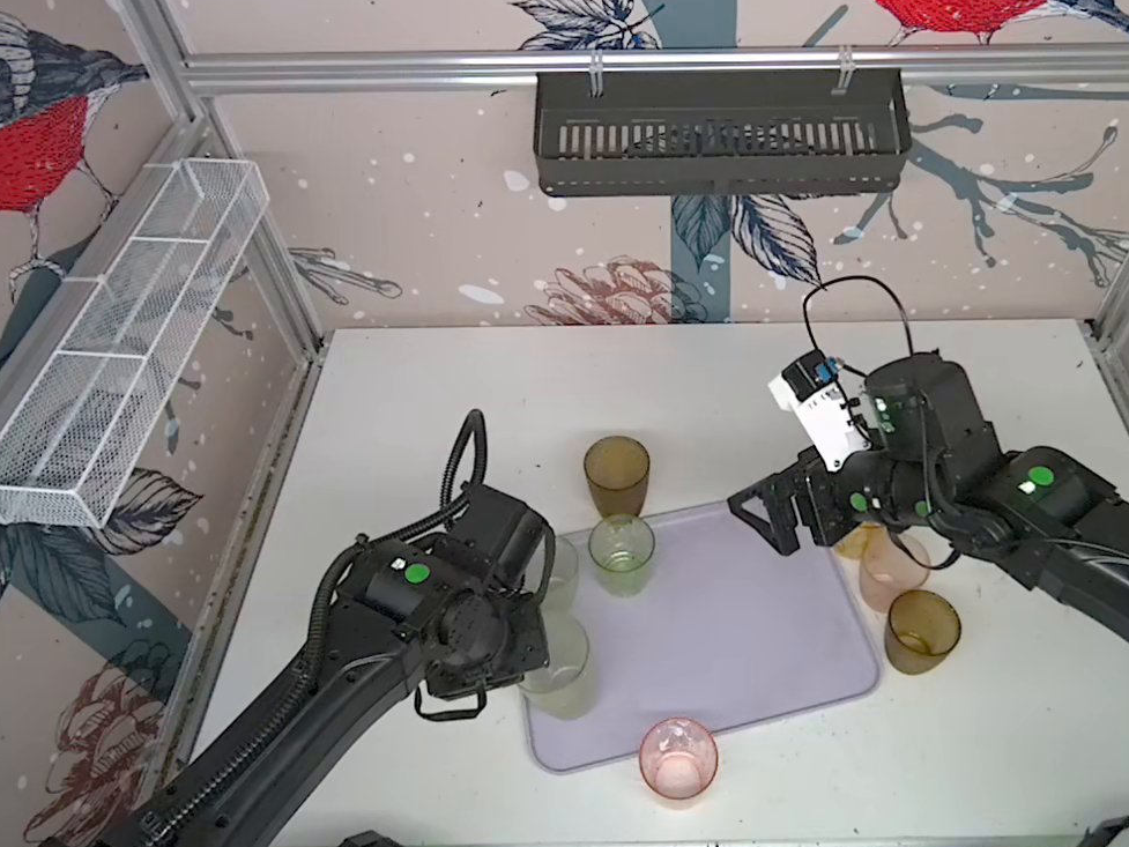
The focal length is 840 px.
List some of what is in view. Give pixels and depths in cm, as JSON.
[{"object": "white wire mesh shelf", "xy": [68, 446], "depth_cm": 71.5}, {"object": "pink clear glass", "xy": [678, 762], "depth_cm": 83.8}, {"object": "brown textured short glass", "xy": [921, 629], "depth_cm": 89.9}]
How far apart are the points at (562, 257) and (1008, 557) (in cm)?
79.9
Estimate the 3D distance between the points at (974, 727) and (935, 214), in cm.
64.8
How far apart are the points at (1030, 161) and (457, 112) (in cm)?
71.9
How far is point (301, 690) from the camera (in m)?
0.48
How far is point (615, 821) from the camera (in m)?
0.82
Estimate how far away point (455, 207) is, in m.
1.11
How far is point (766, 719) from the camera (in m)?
0.86
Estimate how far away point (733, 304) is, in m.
1.24
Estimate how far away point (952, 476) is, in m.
0.57
